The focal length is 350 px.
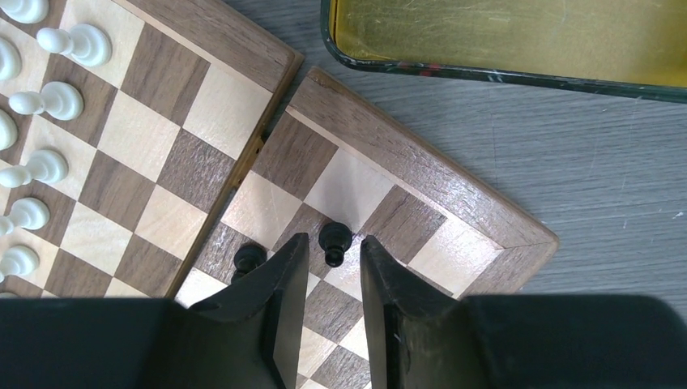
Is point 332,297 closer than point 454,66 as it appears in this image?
No

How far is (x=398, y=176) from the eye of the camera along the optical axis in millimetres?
156

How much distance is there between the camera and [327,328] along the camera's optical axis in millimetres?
187

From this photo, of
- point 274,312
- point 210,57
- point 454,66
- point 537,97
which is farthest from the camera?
point 537,97

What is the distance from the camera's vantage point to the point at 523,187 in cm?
18.1

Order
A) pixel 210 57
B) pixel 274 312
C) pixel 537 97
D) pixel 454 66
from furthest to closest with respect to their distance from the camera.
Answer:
1. pixel 537 97
2. pixel 210 57
3. pixel 454 66
4. pixel 274 312

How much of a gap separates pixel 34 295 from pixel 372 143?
7.82 inches

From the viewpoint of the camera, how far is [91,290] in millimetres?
185

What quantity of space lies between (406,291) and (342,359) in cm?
13.0

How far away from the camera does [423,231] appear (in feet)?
0.541

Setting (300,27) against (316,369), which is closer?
(300,27)

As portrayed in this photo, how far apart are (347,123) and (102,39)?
0.102 metres

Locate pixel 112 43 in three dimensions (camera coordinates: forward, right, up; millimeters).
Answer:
(141, -92, 63)

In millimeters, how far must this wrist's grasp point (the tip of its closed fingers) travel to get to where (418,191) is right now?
45

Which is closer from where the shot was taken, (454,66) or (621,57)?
(454,66)

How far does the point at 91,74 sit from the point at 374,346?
15.5 centimetres

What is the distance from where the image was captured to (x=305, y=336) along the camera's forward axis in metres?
0.190

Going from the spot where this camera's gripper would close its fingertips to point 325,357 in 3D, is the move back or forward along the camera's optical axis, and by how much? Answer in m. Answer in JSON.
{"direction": "forward", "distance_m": 0.045}

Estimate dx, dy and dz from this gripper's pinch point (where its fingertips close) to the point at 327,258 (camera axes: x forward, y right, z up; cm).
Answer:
(0.3, -0.2, -0.8)

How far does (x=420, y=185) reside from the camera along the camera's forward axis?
0.157m

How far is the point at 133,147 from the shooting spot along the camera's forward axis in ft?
0.511

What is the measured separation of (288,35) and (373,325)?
13.3cm

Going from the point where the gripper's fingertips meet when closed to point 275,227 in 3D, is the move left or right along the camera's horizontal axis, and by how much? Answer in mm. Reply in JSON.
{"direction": "left", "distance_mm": 28}

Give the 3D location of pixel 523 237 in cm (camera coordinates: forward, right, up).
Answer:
(16.4, 8.7, -1.8)

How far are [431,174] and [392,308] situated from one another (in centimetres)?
9.7

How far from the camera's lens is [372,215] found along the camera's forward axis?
0.163m

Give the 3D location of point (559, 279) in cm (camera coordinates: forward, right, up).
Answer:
(19.9, 12.6, -4.6)
